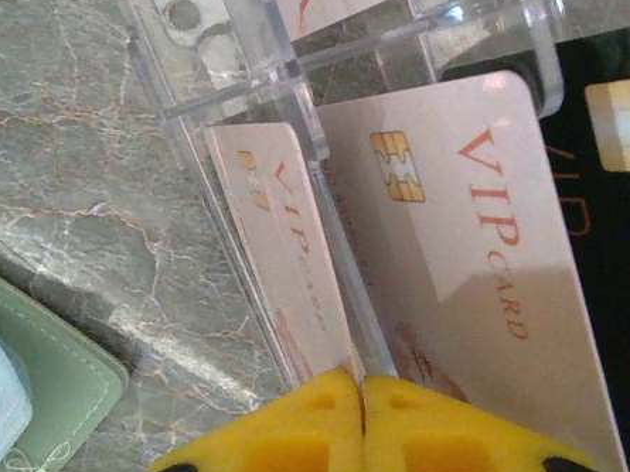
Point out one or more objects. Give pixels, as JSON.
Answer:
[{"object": "clear plastic stand", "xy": [373, 54]}, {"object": "pale pinkish-beige VIP card", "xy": [472, 266]}]

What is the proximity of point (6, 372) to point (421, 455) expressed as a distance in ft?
0.34

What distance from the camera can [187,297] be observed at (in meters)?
0.14

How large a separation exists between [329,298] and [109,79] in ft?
0.25

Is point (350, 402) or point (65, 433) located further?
point (65, 433)

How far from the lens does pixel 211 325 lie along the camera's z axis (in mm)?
142

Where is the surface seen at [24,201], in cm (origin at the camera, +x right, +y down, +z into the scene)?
(-6.6, -0.8, 13.2)

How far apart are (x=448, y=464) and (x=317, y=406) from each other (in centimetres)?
2.0

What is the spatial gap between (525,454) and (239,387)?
0.309 ft

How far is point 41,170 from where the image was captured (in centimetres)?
13.0

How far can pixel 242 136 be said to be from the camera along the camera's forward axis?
0.09 m

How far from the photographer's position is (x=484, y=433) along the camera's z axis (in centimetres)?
7.1

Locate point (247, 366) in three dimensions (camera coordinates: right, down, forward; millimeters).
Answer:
(-17, 33, 146)

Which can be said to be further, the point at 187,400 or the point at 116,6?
the point at 187,400

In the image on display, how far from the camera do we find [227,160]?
106 millimetres

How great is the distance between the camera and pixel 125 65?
0.403 ft

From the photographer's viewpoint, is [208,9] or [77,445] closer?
[208,9]

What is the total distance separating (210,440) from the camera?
73mm
